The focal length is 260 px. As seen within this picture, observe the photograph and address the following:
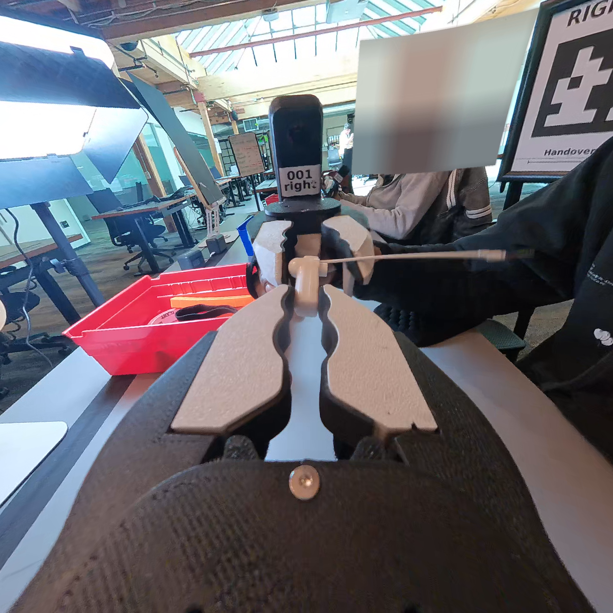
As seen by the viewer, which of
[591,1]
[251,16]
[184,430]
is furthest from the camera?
[251,16]

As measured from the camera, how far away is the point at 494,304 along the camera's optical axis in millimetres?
356

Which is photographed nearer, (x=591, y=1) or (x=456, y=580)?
(x=456, y=580)

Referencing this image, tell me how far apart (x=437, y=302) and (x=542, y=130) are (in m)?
0.523

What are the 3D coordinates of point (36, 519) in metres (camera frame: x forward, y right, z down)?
(0.261, -0.274, 0.216)

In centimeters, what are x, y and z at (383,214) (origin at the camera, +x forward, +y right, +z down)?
(94.6, 28.2, -33.8)

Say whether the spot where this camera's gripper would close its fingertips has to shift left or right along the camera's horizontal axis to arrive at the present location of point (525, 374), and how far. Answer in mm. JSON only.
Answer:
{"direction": "right", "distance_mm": 291}

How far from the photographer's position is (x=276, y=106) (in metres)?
0.202

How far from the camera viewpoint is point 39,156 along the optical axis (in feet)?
1.623

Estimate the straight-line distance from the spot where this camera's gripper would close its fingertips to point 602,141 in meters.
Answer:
0.722

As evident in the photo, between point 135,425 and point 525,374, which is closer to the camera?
point 135,425

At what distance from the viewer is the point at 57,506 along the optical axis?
0.269 metres

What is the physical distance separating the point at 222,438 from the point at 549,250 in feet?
1.360

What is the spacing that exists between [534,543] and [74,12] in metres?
6.362

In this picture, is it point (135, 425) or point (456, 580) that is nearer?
point (456, 580)

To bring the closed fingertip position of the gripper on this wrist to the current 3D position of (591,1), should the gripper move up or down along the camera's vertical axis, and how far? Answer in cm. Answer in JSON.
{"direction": "up", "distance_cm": 51.2}

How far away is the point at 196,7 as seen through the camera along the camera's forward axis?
367.5 cm

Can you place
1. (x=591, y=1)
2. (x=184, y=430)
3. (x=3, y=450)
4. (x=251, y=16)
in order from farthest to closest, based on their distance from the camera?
(x=251, y=16)
(x=591, y=1)
(x=3, y=450)
(x=184, y=430)

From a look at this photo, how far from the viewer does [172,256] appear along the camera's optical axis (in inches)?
147.44

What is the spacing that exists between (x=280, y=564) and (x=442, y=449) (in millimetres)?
41

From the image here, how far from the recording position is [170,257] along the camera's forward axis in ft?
11.676

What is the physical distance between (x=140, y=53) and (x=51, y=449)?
6.976m

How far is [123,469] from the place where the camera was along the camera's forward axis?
0.180ft

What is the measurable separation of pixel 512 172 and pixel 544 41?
0.753 ft

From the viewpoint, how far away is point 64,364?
0.496 m

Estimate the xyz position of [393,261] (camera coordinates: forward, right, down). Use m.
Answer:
(0.351, 0.119, -0.062)

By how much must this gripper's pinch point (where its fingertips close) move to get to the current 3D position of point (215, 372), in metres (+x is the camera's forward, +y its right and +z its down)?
(-0.066, -0.027, 0.029)
